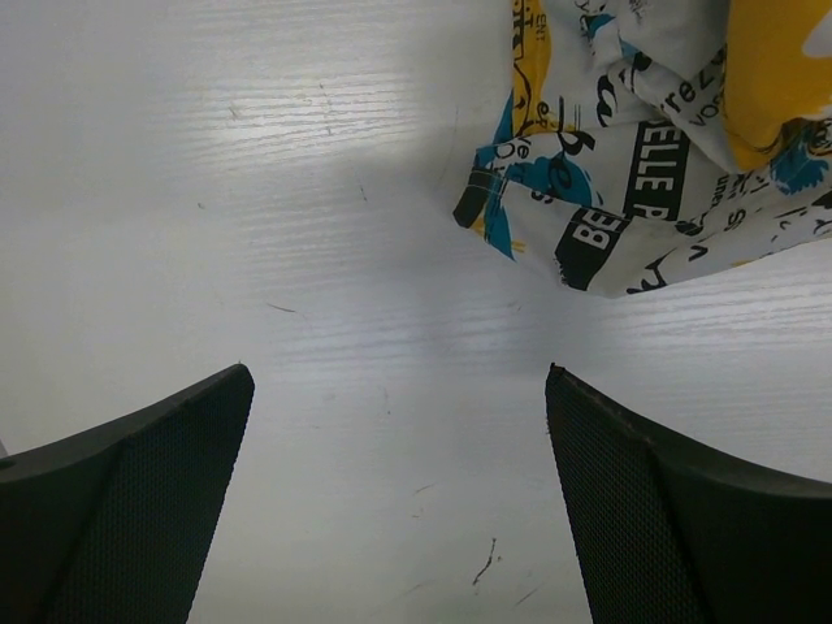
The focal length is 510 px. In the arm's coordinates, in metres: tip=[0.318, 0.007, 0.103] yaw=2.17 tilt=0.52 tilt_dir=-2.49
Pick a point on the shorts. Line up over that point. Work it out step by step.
Shorts: at (624, 143)
Spot straight below the gripper: (410, 282)
Offset right in the picture ≈ 0.087 m
Offset up in the picture ≈ 0.062 m
Picture right, in the arm's axes = (cos(yaw), sin(yaw)) = (cos(2.17), sin(2.17)) = (-0.564, 0.826)
Picture up, in the arm's axes = (-sin(yaw), cos(yaw)) = (-0.826, -0.564)
Move = offset right × picture right + offset up × picture up = 0.087 × (-0.564, 0.826) + 0.062 × (-0.826, -0.564) = (-0.100, 0.037) m
Goal = tip + move = (0.318, 0.007) + (-0.100, 0.037) = (0.218, 0.044) m
Length of the move = √((-0.100)² + 0.037²) = 0.107 m
Lined up before moving (within 0.02 m)? 0.107 ≥ 0.02, so no
